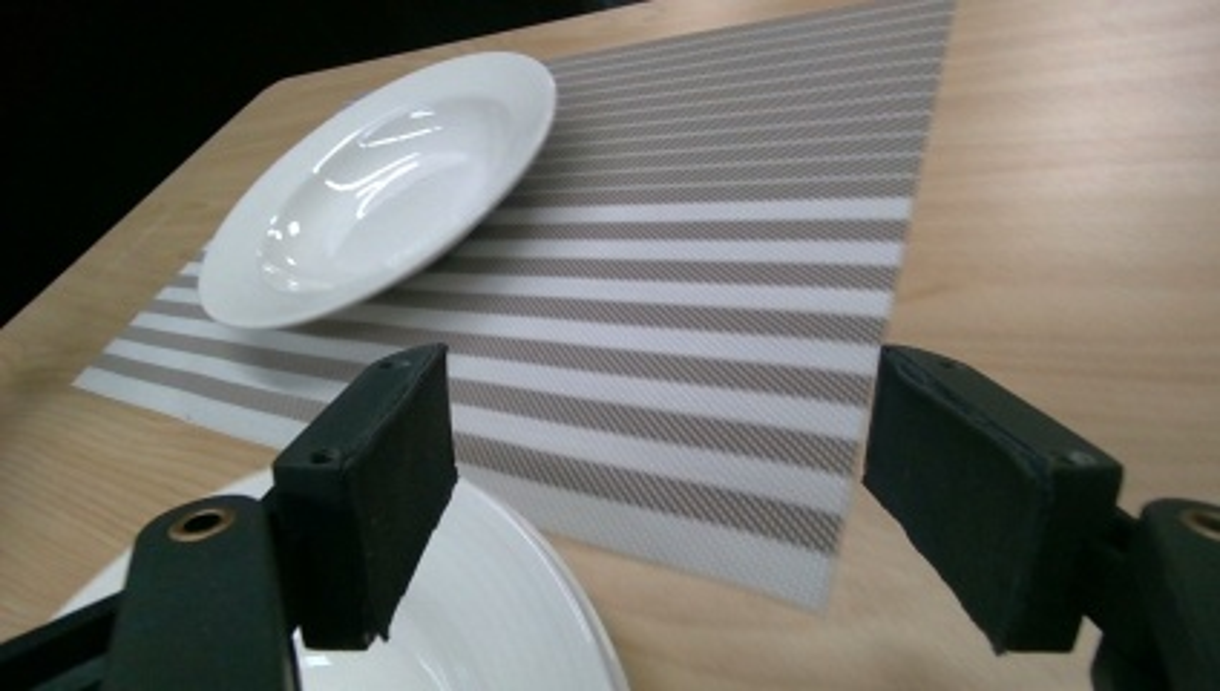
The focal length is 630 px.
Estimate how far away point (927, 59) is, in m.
0.271
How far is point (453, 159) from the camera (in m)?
0.359
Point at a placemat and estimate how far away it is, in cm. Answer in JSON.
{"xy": [654, 309], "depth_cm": 23.9}
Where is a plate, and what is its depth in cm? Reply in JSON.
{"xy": [395, 177], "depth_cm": 37.5}
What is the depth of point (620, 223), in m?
0.280
